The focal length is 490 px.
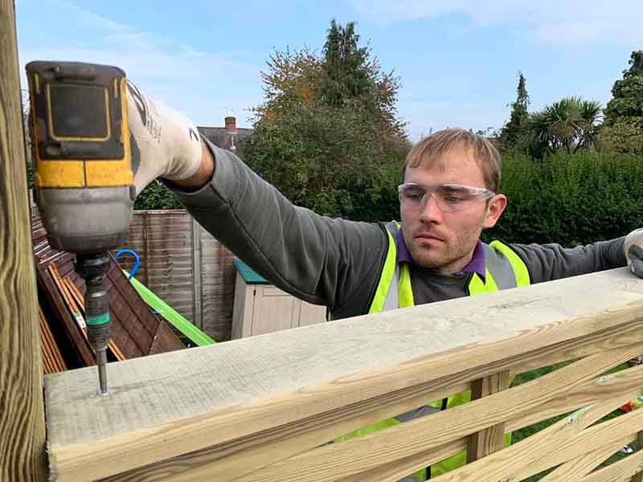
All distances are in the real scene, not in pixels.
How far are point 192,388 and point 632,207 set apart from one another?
24.8 ft

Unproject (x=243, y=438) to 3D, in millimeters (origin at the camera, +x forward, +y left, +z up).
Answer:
(710, 113, -284)

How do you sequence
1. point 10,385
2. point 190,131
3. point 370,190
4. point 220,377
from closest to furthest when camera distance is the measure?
point 10,385 → point 220,377 → point 190,131 → point 370,190

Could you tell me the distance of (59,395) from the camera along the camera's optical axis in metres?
0.70

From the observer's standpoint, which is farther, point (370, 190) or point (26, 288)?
point (370, 190)

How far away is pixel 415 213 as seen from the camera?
166 cm

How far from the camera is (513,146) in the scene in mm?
19812

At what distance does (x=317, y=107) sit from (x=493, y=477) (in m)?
10.6

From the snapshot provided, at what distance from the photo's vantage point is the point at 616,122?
1695cm

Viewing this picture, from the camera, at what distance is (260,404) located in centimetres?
68

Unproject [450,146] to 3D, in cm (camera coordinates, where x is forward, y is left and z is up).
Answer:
(171, -45, 33)

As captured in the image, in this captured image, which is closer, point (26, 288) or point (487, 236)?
point (26, 288)

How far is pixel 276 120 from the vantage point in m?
11.4

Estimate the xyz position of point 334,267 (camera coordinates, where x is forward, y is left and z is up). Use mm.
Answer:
(1599, -43, -85)

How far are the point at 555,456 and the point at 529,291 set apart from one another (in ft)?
1.34

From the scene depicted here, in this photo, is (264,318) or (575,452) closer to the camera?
(575,452)

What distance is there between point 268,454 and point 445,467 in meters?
0.91

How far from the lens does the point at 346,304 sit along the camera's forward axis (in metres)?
1.68

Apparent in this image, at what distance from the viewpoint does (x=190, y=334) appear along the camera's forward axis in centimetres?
509

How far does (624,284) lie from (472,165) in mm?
602

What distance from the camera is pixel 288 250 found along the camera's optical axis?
143cm

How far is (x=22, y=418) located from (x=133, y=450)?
0.14 metres

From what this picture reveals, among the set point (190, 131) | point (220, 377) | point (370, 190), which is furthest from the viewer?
point (370, 190)
